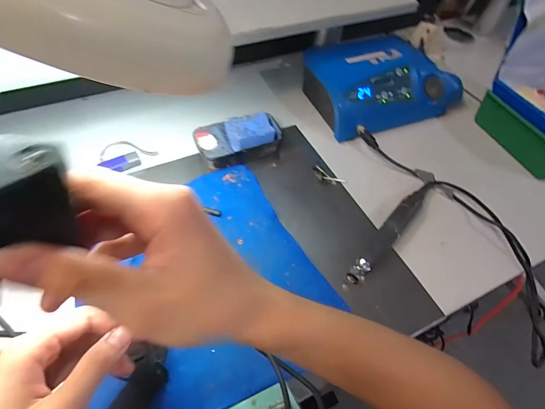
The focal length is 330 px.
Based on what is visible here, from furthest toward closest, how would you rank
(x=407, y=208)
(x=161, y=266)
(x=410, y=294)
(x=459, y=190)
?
1. (x=459, y=190)
2. (x=407, y=208)
3. (x=410, y=294)
4. (x=161, y=266)

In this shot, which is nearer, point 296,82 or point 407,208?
point 407,208

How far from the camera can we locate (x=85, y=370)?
0.693ft

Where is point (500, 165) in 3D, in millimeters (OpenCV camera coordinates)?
(381, -66, 554)

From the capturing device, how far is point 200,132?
0.501m

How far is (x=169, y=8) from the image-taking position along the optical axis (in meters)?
0.202

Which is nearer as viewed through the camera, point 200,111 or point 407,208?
point 407,208

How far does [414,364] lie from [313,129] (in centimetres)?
41.3

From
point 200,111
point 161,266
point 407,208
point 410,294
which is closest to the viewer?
point 161,266

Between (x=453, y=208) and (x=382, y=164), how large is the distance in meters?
0.122

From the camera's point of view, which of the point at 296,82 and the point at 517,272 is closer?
the point at 517,272

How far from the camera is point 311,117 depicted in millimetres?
586

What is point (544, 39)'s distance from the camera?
514 mm

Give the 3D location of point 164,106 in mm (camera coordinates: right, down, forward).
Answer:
(-190, -172, 584)

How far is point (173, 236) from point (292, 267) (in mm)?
257

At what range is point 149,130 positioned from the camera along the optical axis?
1.862ft

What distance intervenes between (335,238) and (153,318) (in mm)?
311

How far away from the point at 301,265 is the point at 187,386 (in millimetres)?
176

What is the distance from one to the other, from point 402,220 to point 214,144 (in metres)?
0.283

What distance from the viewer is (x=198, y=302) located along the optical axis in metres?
0.165

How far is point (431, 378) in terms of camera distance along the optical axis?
0.796 ft

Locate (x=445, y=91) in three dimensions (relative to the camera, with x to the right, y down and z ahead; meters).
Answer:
(0.302, -0.198, 0.578)

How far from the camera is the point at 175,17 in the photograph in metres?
0.203
